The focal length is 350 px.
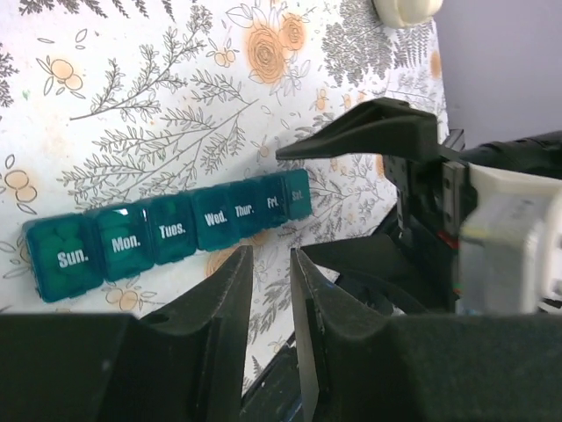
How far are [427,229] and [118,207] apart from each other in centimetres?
17.7

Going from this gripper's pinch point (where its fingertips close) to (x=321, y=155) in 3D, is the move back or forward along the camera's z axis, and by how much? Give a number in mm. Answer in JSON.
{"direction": "forward", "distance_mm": 76}

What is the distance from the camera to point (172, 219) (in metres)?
0.203

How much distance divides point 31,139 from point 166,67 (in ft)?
0.295

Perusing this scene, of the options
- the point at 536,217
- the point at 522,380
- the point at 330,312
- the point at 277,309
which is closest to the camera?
the point at 522,380

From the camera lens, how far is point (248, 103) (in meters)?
0.267

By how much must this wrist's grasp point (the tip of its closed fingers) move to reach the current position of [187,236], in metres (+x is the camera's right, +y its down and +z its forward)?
(-0.052, -0.005, 0.062)

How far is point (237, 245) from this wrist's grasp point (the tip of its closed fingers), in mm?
125

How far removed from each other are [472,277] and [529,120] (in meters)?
0.554

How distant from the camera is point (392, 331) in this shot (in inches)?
1.28

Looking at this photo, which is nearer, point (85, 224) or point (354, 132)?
point (85, 224)

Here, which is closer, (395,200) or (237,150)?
(237,150)

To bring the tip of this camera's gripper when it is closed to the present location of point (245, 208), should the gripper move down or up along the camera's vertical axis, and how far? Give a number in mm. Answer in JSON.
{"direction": "up", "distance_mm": 22}

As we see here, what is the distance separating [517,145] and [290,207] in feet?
0.509

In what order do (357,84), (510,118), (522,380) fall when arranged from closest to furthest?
(522,380) < (357,84) < (510,118)

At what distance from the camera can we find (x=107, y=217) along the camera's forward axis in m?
0.178

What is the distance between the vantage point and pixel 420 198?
0.221 metres

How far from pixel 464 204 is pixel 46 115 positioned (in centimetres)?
21.9

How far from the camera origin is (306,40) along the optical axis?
1.010 feet

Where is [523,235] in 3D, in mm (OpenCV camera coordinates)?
(89, 7, 121)

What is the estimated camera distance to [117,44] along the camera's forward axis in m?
0.194

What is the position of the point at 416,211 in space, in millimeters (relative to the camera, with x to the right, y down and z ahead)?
(93, -2, 223)

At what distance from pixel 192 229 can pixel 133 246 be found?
0.125 ft

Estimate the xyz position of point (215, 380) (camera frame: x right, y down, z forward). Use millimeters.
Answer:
(-11, 30, 61)

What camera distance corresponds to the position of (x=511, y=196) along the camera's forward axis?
0.148 meters

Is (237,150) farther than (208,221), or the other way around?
(237,150)

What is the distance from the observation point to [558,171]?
193 mm
